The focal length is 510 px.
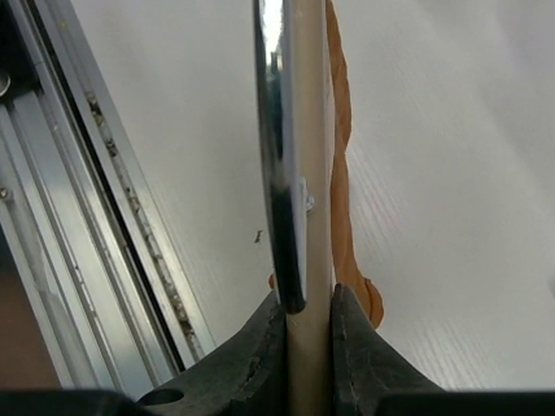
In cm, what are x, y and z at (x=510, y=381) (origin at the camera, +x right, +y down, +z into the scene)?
(18.8, 14.0, 39.0)

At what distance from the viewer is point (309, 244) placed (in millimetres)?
113

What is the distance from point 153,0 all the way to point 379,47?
22.0 centimetres

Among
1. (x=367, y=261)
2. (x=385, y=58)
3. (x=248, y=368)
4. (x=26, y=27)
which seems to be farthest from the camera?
(x=26, y=27)

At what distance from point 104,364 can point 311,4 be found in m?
0.39

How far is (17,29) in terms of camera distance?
1.685 ft

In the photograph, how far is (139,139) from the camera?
477 mm

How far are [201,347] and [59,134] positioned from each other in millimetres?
236

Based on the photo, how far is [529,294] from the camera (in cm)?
40.4

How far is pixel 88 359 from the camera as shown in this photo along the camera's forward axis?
1.420ft

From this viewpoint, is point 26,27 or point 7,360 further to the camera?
point 26,27

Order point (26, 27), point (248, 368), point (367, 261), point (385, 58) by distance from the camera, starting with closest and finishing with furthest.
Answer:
point (248, 368) < point (367, 261) < point (385, 58) < point (26, 27)

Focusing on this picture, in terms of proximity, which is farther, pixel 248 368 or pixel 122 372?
pixel 122 372

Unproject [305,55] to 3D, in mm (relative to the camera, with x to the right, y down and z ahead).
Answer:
(7, -34, 117)

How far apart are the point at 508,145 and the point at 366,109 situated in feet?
0.43

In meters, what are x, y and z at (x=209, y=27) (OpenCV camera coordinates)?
(-0.063, -0.169, 0.496)

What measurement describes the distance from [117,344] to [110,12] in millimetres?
310

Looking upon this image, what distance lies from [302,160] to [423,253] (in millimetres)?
333

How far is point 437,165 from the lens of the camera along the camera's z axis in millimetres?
439

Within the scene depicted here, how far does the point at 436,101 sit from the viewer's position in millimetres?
453

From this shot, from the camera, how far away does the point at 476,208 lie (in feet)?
1.40

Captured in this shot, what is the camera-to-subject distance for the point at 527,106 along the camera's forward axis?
1.450 feet
